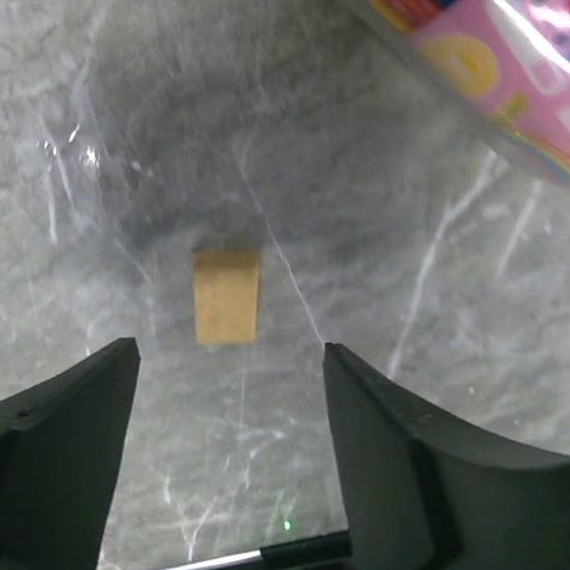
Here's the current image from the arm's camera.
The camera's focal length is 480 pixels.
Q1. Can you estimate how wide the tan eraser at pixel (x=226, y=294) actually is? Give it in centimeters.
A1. 2.2 centimeters.

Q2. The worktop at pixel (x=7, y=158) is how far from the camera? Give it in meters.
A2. 0.138 meters.

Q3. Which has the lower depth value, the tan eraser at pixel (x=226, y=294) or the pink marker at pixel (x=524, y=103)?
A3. The pink marker.

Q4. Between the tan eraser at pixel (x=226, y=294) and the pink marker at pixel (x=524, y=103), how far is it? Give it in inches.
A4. 3.9 inches.

